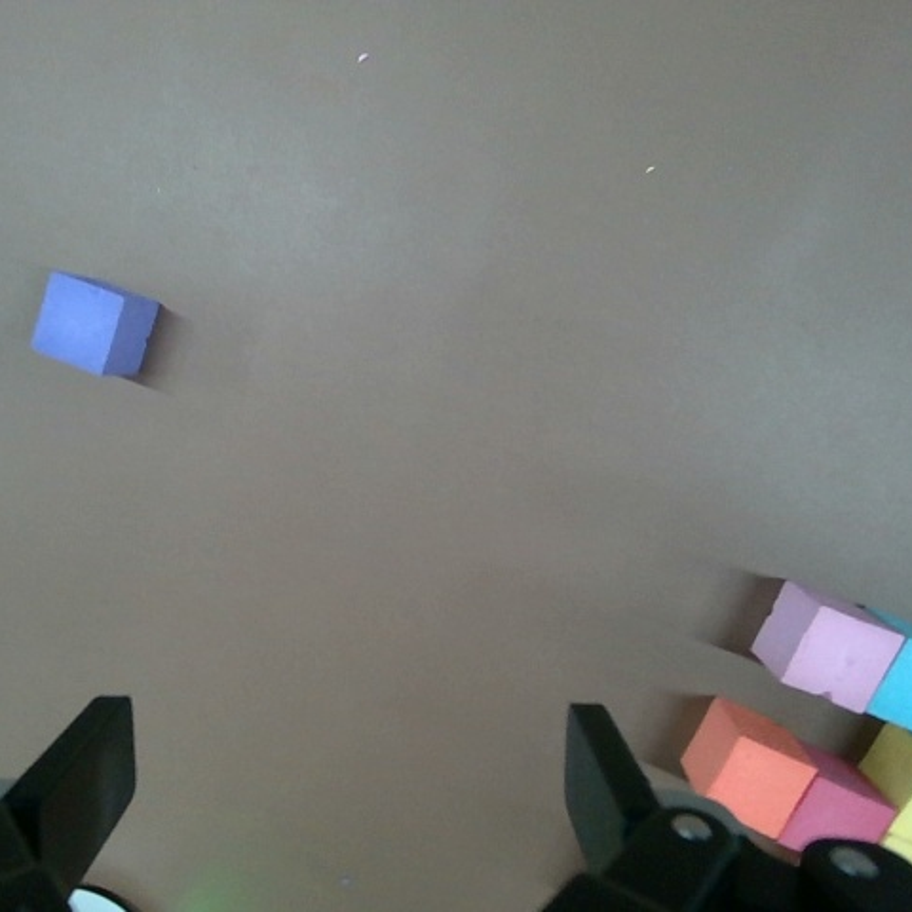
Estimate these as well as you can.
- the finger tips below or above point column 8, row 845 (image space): above
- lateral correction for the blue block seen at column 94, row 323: left
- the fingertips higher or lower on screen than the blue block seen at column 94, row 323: lower
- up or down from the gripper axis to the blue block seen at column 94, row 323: up
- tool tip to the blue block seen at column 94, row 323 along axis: 0.376m
